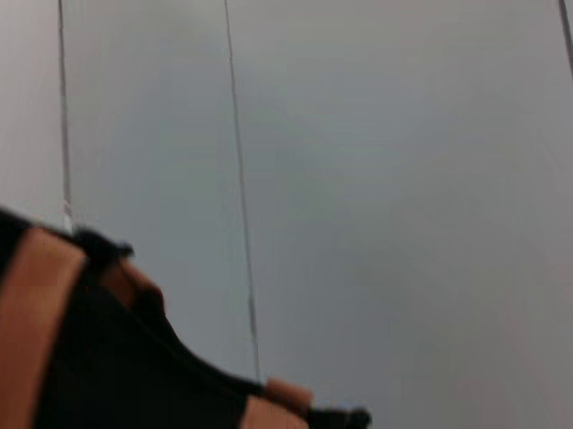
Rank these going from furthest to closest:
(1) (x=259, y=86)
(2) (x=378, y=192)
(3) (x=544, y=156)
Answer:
(1) (x=259, y=86)
(2) (x=378, y=192)
(3) (x=544, y=156)

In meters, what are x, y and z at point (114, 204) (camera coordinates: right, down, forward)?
(-0.293, -0.019, 0.896)

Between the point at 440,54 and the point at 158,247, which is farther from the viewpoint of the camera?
the point at 158,247

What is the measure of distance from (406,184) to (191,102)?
1.227 ft

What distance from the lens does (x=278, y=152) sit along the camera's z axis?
701 millimetres

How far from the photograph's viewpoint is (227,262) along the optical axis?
0.737 metres

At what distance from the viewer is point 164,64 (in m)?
0.847

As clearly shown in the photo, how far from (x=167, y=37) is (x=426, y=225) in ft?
1.698

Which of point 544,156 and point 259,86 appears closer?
point 544,156

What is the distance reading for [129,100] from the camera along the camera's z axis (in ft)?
2.929

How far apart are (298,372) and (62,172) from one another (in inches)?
22.85

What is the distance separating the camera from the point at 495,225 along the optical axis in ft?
1.744

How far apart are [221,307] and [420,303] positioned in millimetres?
284

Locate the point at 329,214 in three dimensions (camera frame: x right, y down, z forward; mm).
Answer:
(45, -2, 647)

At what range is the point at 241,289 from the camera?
719mm

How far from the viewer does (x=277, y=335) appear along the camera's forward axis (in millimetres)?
679

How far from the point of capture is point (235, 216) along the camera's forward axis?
73.8 centimetres

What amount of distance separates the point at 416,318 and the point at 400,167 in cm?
16.4

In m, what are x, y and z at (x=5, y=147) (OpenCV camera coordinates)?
(-0.472, -0.113, 0.901)

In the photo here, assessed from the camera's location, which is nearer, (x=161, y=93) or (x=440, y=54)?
(x=440, y=54)

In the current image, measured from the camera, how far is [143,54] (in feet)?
2.880

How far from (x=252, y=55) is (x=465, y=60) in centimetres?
30.0

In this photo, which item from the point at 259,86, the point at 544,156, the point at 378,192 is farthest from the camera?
the point at 259,86
